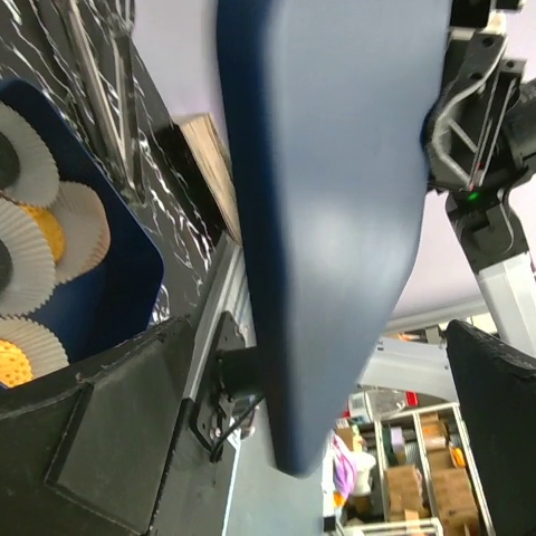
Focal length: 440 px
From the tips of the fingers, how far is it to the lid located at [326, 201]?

4.8 cm

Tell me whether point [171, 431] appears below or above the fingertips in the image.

below

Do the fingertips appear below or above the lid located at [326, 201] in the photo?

below

